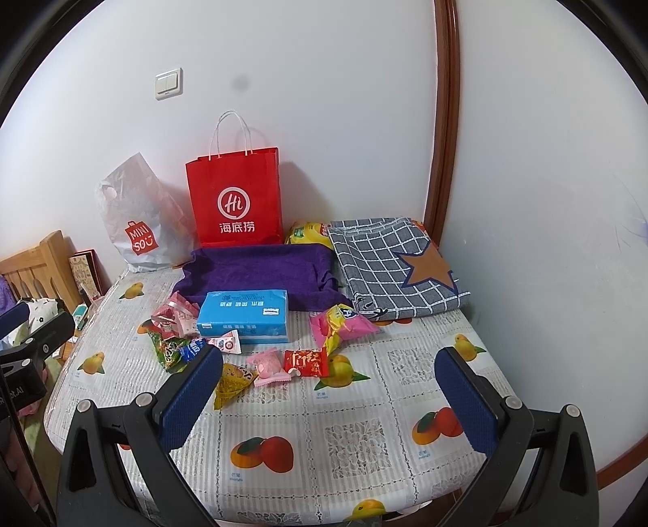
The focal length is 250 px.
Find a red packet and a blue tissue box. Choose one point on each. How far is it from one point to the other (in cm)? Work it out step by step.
Red packet: pixel (306, 361), depth ≈ 36.0 cm
Blue tissue box: pixel (244, 315), depth ≈ 38.6 cm
Gap across the image ≈ 12.2 cm
Depth gap = 38.6 − 36.0 = 2.6 cm
Total distance = √(gap across the image² + depth gap²) = √(12.2² + 2.6²) = 12.5 cm
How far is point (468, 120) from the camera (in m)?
0.504
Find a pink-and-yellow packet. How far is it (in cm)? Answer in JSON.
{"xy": [340, 324], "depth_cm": 38.3}
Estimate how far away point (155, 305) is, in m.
0.466
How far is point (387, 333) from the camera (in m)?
0.439
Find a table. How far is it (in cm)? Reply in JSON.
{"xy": [324, 437], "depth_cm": 27.8}
